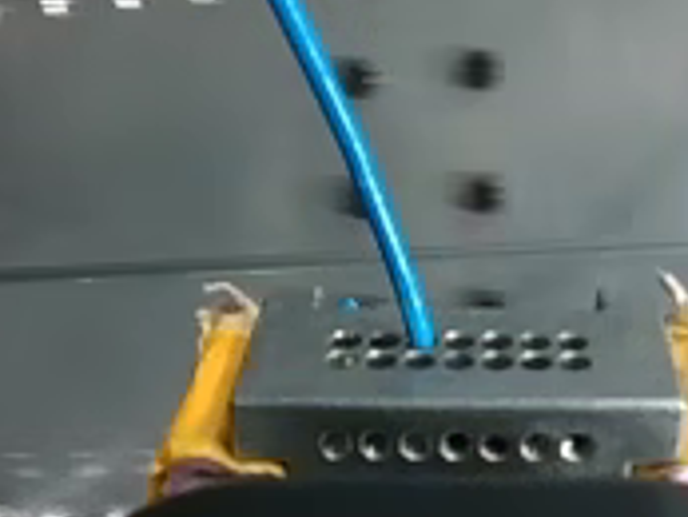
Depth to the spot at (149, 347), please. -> Around 33.8 centimeters
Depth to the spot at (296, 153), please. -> Around 31.8 centimeters
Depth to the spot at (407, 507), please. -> Around 8.4 centimeters
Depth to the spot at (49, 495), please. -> Around 35.2 centimeters
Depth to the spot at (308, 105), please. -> Around 31.6 centimeters
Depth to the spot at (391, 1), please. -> Around 31.3 centimeters
